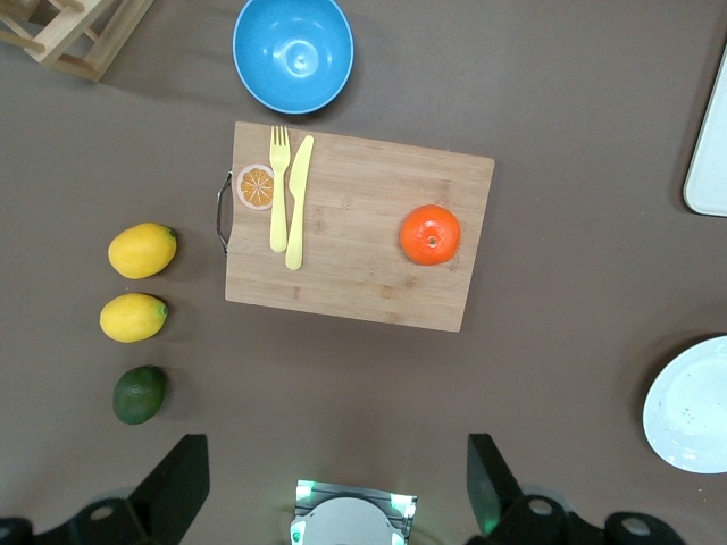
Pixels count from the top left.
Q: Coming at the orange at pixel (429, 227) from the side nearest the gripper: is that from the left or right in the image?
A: left
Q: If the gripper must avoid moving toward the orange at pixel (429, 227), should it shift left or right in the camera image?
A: left
